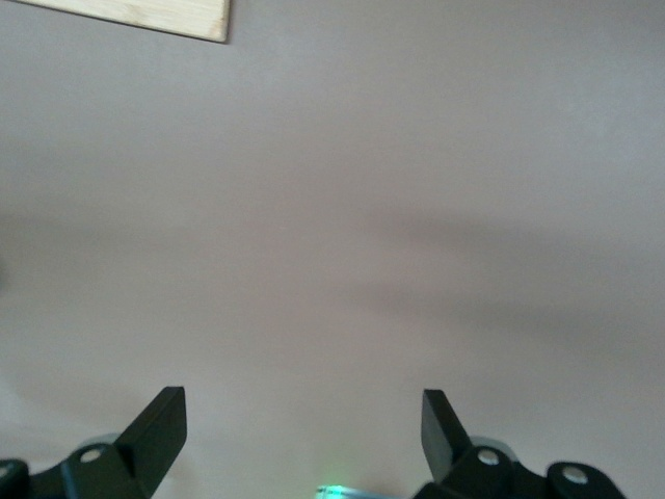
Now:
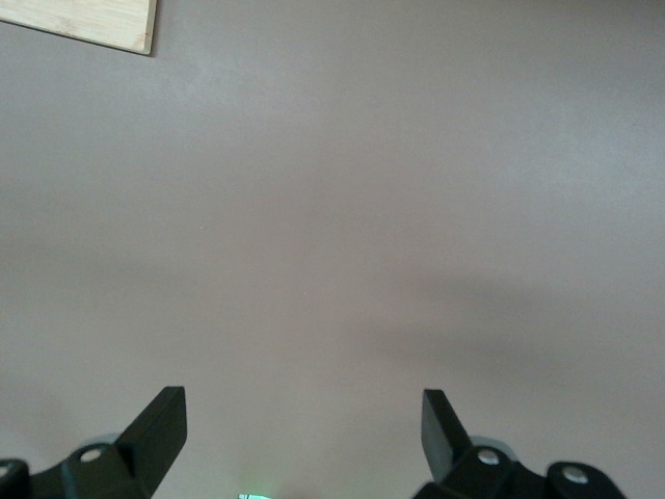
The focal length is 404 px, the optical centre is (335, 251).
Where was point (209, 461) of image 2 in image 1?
[287, 453]
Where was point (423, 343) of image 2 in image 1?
[511, 340]
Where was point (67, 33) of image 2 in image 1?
[136, 22]
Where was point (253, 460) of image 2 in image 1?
[331, 452]
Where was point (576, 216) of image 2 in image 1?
out of view
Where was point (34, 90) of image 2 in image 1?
[103, 86]
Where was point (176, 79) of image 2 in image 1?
[253, 68]
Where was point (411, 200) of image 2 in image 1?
[508, 193]
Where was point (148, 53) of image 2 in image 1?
[223, 40]
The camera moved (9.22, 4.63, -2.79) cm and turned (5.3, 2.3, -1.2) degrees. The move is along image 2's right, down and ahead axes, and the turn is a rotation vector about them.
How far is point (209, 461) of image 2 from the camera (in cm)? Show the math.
Match in image 1: (287, 453)
Lens distortion: small
Corrected for the turn = (287, 453) rotated by (-5.3, -2.3, 1.2) degrees = (263, 502)
Disparity in x = 263 − 209 = 54 px
Pixels from centre = 263 − 335 = -72 px
Depth = (focal length × move right − pixels from centre × move ahead) / disparity = (404 × 9.22 − (-72) × (-2.79)) / 54 = (3724.88 − 200.88) / 54 = 3524 / 54 = 65.3 cm
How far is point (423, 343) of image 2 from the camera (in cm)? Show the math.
Match in image 1: (511, 340)
Lens distortion: small
Corrected for the turn = (511, 340) rotated by (-5.3, -2.3, 1.2) degrees = (494, 382)
Disparity in x = 494 − 423 = 71 px
Pixels from centre = 494 − 335 = 159 px
Depth = (focal length × move right − pixels from centre × move ahead) / disparity = (404 × 9.22 − 159 × (-2.79)) / 71 = (3724.88 − (-443.61)) / 71 = 4168.49 / 71 = 58.7 cm
